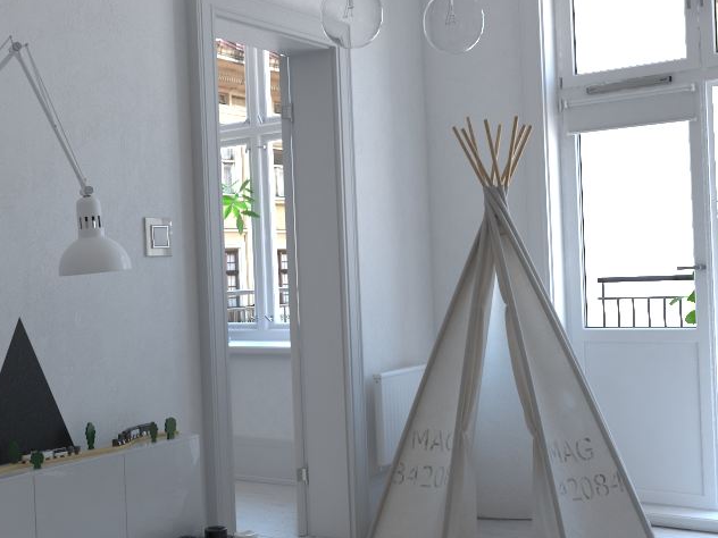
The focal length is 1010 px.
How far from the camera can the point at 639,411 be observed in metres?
4.47

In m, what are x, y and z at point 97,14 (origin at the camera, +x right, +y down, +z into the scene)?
(-0.83, -0.80, 3.15)

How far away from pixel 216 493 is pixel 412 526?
0.77 metres

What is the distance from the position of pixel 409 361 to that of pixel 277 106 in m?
1.93

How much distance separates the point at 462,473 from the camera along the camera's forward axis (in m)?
3.63

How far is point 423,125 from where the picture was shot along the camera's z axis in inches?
191

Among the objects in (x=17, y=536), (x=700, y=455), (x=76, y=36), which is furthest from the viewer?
(x=700, y=455)

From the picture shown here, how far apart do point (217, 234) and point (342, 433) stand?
113 centimetres

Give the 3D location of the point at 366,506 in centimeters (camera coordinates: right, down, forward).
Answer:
(3, 100, 425)

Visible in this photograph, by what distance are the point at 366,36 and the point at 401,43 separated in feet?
11.9

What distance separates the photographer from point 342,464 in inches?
165

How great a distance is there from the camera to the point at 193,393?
11.3ft

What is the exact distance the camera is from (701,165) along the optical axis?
14.1ft

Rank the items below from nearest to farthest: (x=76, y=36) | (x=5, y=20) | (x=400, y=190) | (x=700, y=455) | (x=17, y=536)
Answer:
1. (x=17, y=536)
2. (x=5, y=20)
3. (x=76, y=36)
4. (x=700, y=455)
5. (x=400, y=190)

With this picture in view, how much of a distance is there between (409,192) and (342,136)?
0.65 meters

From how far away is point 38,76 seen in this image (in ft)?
8.92

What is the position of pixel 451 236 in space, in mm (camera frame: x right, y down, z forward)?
(439, -154, 4818)

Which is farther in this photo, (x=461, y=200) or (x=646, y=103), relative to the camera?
(x=461, y=200)

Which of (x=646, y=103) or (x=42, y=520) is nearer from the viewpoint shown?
(x=42, y=520)

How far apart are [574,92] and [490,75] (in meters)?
0.39

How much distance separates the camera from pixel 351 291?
4.21 metres

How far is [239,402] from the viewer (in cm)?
557

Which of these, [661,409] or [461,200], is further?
[461,200]
